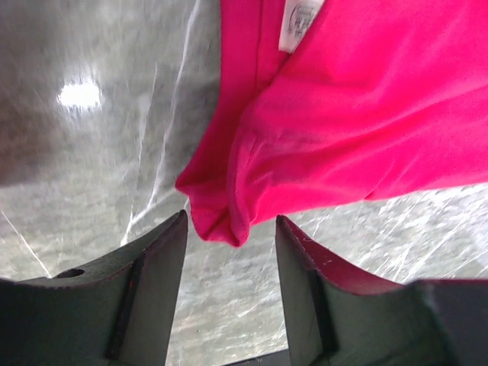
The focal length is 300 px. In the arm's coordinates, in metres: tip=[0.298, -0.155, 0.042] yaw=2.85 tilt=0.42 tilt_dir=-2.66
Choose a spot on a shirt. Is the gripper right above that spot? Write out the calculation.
Shirt: at (343, 130)
Spot straight below the gripper: (225, 208)
Error right in the image ≈ 0.063 m
Error up in the image ≈ 0.036 m
Image right, in the arm's axes = (cos(yaw), sin(yaw)) = (cos(2.85), sin(2.85)) = (-0.958, 0.287)
Image up, in the arm's axes = (-sin(yaw), cos(yaw)) = (-0.287, -0.958)
Move = error right × image right + error up × image up = 0.063 × (-0.958, 0.287) + 0.036 × (-0.287, -0.958) = (-0.071, -0.016) m
New position = tip + move = (0.298, -0.155) + (-0.071, -0.016) = (0.227, -0.171) m
Distance to move = √((-0.071)² + (-0.016)²) = 0.073 m
Lined up (within 0.02 m)? 0.073 ≥ 0.02, so no
